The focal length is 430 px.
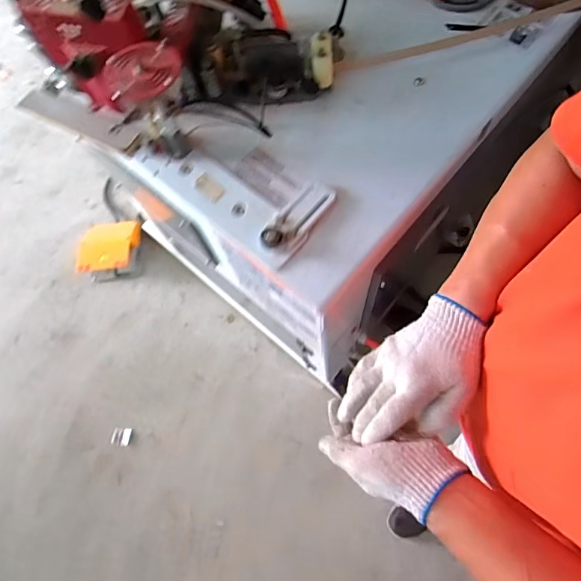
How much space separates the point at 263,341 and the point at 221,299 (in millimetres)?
222

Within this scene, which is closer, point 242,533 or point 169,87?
point 169,87

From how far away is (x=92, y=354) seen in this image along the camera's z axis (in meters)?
1.526

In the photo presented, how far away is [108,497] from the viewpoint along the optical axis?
53.99 inches

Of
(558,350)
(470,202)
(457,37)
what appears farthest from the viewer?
(470,202)

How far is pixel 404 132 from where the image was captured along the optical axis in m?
0.770

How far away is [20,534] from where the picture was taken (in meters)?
1.361

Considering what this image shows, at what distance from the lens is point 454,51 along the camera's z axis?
30.85 inches

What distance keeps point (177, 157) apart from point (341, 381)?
35.02 inches

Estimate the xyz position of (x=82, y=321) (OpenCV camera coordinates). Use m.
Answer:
(-0.729, 0.104, 1.582)

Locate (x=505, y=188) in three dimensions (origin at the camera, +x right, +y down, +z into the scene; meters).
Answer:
(0.230, -0.110, 0.441)

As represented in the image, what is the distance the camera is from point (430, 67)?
0.781 metres

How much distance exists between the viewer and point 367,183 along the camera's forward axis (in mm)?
730

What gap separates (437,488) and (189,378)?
3.873 ft

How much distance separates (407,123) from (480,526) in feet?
2.130

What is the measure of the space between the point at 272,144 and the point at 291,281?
25.7 centimetres

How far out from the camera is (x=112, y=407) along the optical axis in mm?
1455

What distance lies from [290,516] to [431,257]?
97.9cm

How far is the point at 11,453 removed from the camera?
56.11 inches

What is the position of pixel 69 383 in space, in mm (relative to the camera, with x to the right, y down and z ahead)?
(-723, 301, 1489)

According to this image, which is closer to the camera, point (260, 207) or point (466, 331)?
point (466, 331)

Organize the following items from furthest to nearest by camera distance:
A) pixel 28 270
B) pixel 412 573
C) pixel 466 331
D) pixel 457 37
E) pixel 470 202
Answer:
pixel 28 270, pixel 470 202, pixel 412 573, pixel 457 37, pixel 466 331

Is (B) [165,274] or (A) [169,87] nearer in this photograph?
(A) [169,87]
